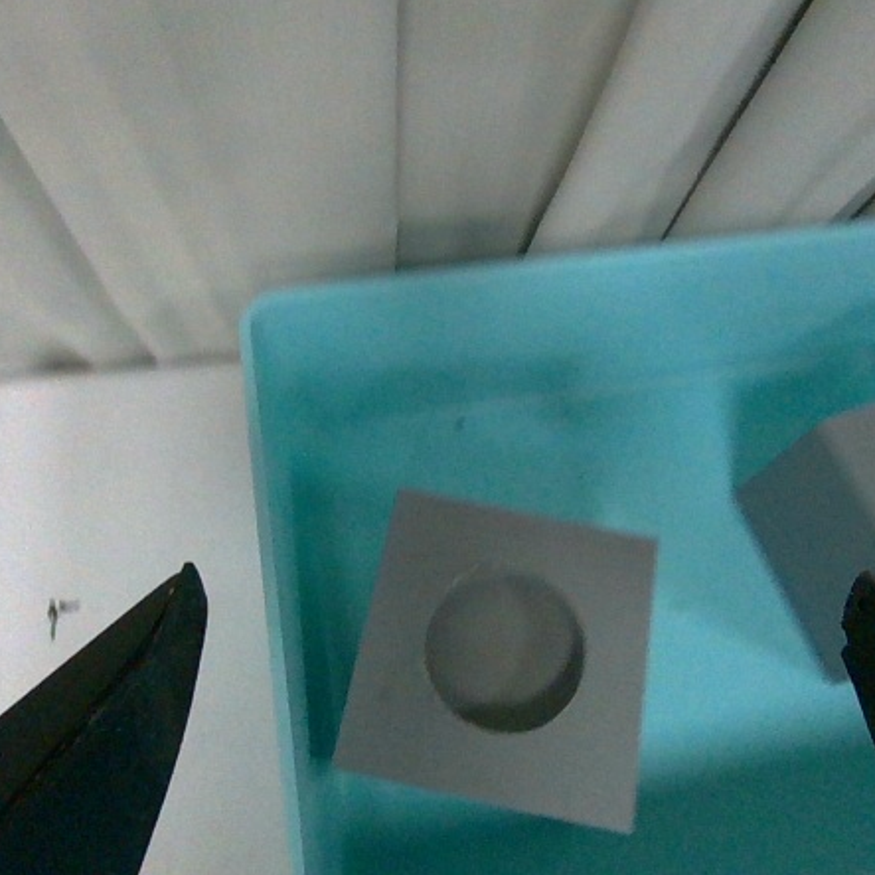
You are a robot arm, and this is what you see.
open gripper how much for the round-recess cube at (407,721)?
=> About 8.8 centimetres
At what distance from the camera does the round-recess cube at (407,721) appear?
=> About 23.4 centimetres
